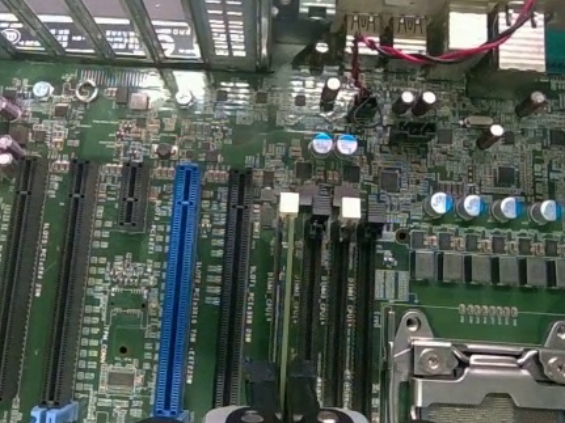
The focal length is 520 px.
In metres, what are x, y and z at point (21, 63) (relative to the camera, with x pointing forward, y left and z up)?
(0.204, 0.108, 0.061)

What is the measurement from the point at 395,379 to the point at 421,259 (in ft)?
0.146

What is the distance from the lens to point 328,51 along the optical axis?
0.203 m

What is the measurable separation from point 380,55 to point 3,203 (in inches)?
6.19

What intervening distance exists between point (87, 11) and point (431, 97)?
0.421 ft

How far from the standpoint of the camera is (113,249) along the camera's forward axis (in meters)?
0.196

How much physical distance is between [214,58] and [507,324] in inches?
5.90

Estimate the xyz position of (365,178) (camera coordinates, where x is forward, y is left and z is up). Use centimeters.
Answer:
(20.4, -3.2, 1.3)

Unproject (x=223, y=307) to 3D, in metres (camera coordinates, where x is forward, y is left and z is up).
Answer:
(0.193, 0.022, -0.035)

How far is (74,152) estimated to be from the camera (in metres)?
0.200

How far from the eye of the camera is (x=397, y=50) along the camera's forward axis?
0.640ft

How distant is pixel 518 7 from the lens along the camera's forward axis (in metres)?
0.184

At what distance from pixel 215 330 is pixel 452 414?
3.53 inches

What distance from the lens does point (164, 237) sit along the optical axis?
197mm

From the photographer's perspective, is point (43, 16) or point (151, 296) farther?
point (151, 296)

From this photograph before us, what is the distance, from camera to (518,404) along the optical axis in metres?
0.188

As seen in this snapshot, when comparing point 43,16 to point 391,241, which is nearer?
point 43,16

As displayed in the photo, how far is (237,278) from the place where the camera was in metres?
0.195

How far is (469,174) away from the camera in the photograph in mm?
206

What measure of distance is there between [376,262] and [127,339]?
98 mm
